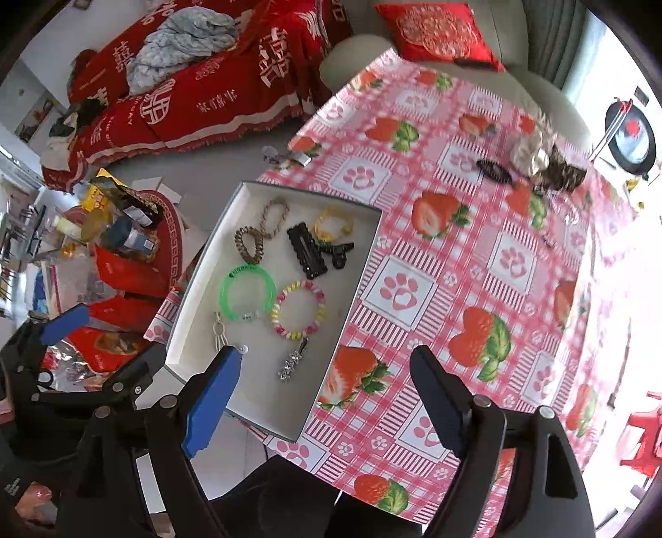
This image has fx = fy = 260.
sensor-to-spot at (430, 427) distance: 25.1 cm
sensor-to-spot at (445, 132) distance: 35.6 cm
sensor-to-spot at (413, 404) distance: 26.2 cm
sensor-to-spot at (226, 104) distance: 86.4 cm
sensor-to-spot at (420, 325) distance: 28.5 cm
